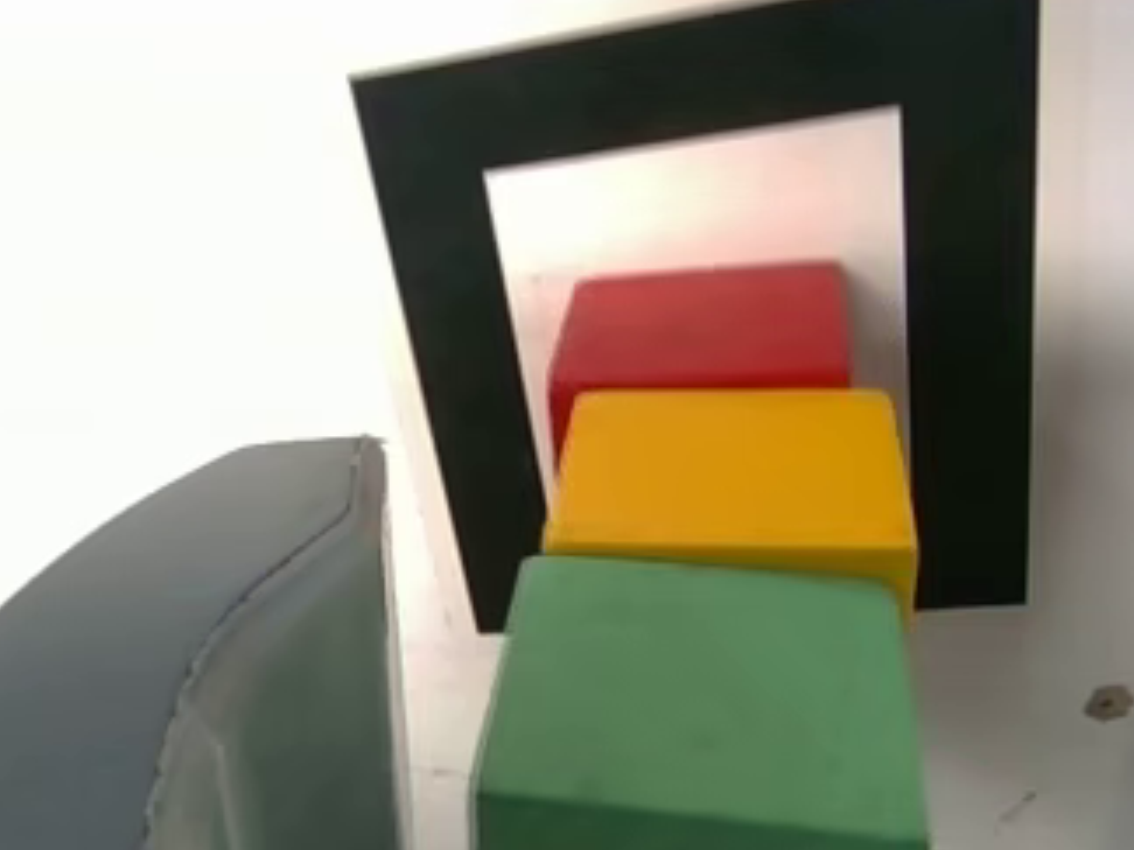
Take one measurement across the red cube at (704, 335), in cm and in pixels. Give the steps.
True size ≈ 4.5 cm
Opposite edges: (549, 374), (845, 301)
Size in the image = √((845 − 549)² + (374 − 301)²) = 305 px
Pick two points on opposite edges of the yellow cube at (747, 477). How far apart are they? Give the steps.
True size ≈ 4.0 cm
Opposite edges: (570, 448), (908, 504)
Size in the image = √((908 − 570)² + (504 − 448)²) = 343 px
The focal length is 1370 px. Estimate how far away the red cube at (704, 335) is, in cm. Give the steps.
Distance = focal length × true size ÷ size in the image = 1370 × 4.5 ÷ 305 = 20.2 cm
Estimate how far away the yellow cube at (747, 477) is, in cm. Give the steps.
Distance = focal length × true size ÷ size in the image = 1370 × 4.0 ÷ 343 = 16.0 cm
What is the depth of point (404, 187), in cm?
21.8
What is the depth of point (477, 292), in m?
0.226
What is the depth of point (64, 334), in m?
0.249
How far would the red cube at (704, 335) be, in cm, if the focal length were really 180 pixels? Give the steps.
Distance = focal length × true size ÷ size in the image = 180 × 4.5 ÷ 305 = 2.7 cm
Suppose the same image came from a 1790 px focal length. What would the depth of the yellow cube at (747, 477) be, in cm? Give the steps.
Distance = focal length × true size ÷ size in the image = 1790 × 4.0 ÷ 343 = 20.9 cm
